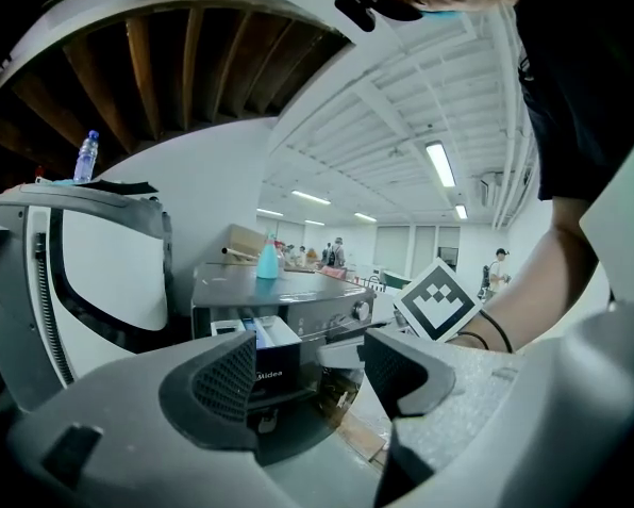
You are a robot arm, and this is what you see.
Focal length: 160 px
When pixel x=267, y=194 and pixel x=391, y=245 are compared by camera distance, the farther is pixel x=391, y=245.
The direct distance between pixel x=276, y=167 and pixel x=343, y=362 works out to 3.71 m.
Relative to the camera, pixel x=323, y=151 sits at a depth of 2.48 m.
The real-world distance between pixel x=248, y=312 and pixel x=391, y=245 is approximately 5.78 m.
